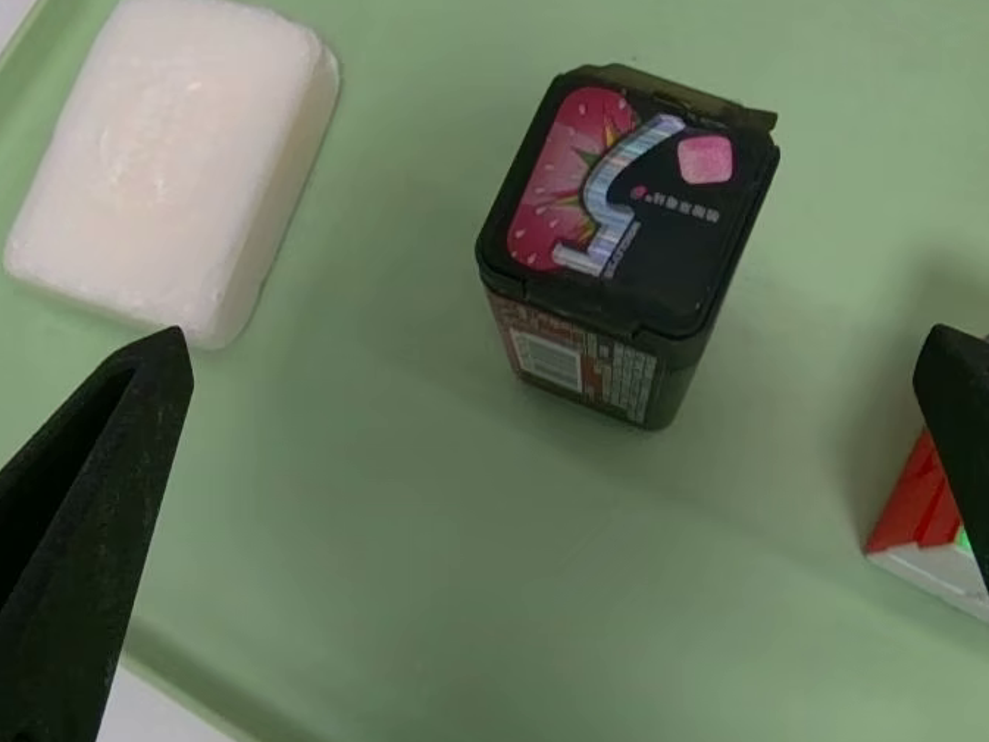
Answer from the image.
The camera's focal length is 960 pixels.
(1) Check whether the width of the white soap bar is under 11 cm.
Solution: yes
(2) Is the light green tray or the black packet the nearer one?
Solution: the black packet
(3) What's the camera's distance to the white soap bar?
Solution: 23.2 cm
